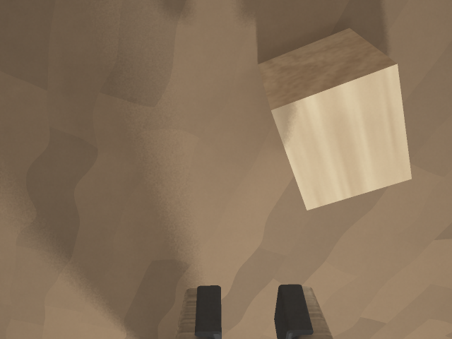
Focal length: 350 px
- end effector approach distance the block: 47 mm
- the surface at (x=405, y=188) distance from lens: 216 mm
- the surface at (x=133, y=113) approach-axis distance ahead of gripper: 101 mm
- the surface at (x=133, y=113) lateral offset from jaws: left 54 mm
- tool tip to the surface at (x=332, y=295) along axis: 105 mm
